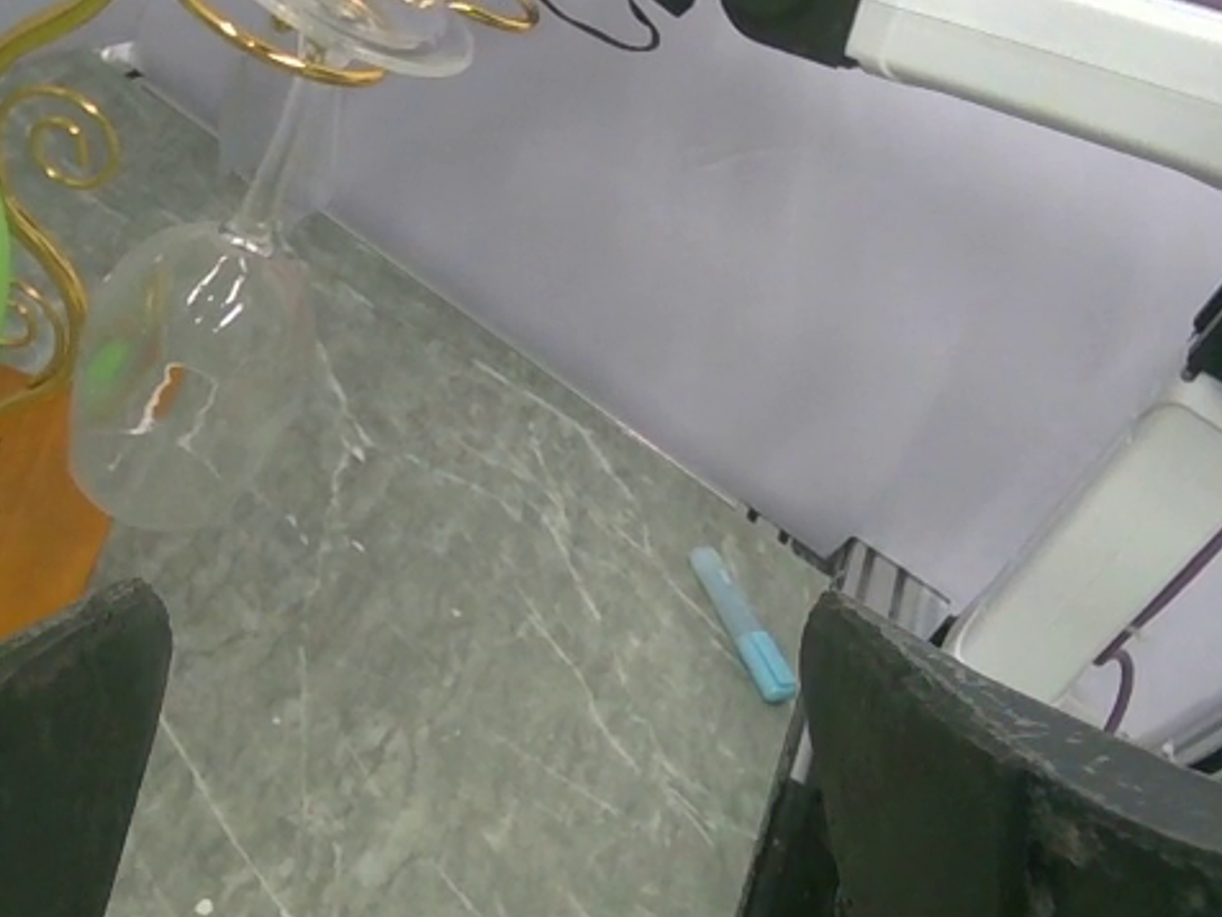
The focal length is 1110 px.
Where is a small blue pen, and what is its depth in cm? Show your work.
Position in the image: (758, 648)
Opposite edges: (699, 547), (786, 699)
Size in the image = sqrt((786 - 699)**2 + (699 - 547)**2) = 175 px
Real size ~ 12.0 cm
Distance from the camera = focal length * real size / size in the image = 1110 * 12.0 / 175 = 76.1 cm
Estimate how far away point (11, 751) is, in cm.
10.4
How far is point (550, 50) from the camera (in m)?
0.773
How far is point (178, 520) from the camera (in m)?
0.361
